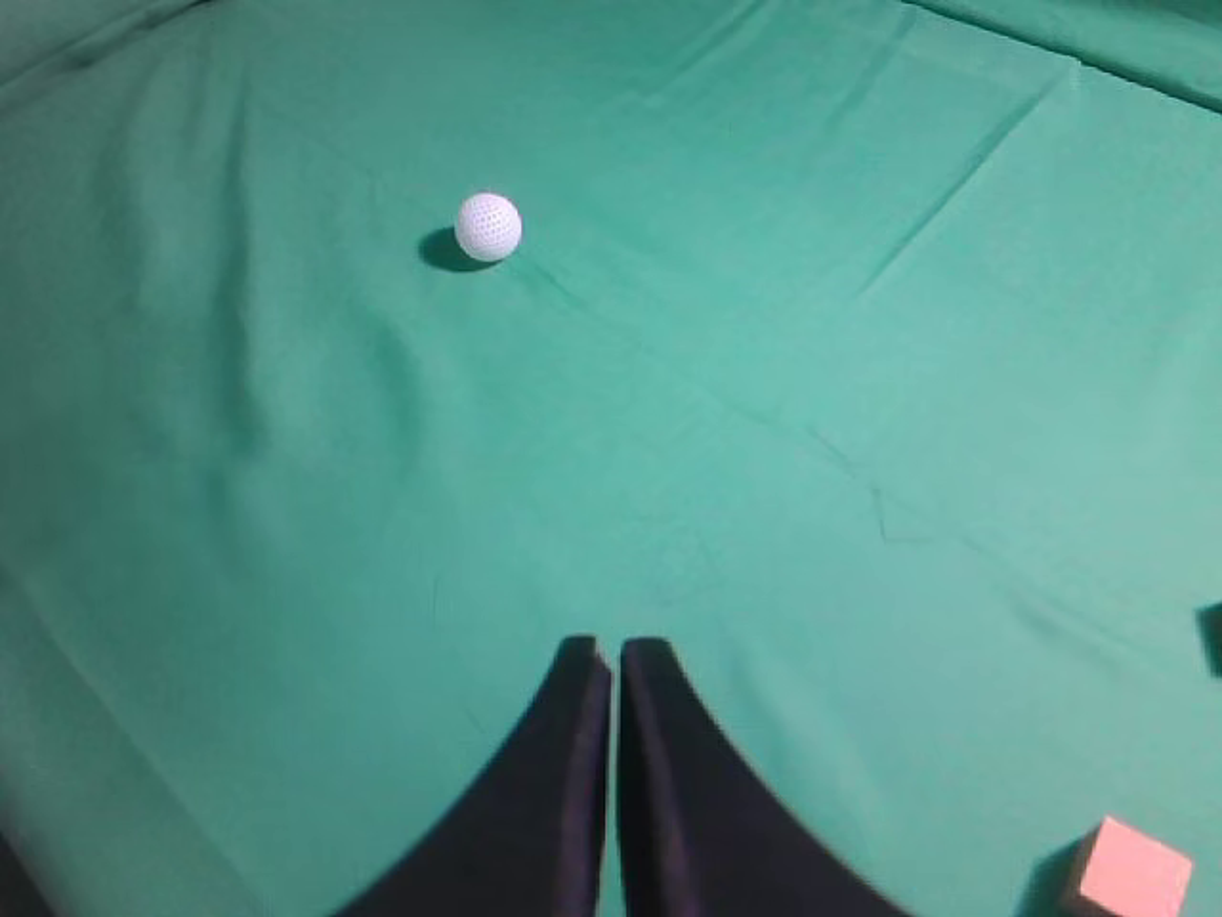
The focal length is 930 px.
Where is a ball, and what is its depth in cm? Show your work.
Location: (489, 220)
Endpoints: (455, 227), (522, 227)
Size in the image = 522 - 455 = 67 px
Physical size ≈ 4.0 cm
Distance = focal length · physical size / size in the image = 930 · 4.0 / 67 = 55.5 cm
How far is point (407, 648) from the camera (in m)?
0.43
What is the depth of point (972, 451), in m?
0.47
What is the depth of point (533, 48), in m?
0.73
